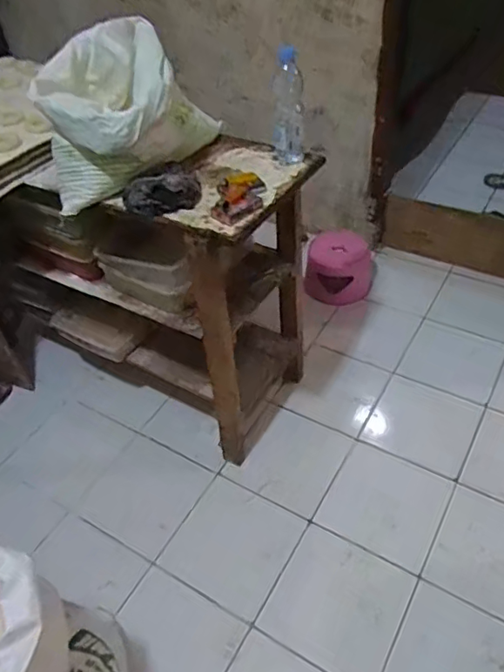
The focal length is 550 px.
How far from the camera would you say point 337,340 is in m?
1.959

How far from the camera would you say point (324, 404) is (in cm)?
174.5

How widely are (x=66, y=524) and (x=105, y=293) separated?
65.2 cm

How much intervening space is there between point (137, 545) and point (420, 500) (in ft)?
2.493

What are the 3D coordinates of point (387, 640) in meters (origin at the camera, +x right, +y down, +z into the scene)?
(0.309, 0.693, 1.259)

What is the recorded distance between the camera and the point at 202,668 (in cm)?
124.9

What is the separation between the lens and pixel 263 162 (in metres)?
1.280

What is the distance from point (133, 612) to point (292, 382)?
2.611 feet

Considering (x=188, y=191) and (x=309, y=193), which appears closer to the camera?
(x=188, y=191)

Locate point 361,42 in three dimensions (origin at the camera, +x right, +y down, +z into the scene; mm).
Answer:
(375, -1003, 1888)

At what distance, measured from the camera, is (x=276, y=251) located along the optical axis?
1.473m

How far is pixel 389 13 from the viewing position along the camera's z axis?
180.4cm

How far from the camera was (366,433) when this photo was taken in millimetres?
1659

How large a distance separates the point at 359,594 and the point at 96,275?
1060 mm

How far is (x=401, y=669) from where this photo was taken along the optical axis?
1.213 m

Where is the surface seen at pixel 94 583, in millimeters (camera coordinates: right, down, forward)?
(-394, 619, 1383)

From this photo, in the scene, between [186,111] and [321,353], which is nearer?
[186,111]

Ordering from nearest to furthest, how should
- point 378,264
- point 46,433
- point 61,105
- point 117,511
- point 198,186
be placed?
point 61,105 → point 198,186 → point 117,511 → point 46,433 → point 378,264

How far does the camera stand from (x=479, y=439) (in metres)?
1.624

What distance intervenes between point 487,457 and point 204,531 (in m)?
0.822

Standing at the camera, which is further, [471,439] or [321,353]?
[321,353]

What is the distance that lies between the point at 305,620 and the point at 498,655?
42.7 cm

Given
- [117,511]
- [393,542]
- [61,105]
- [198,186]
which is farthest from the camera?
[117,511]
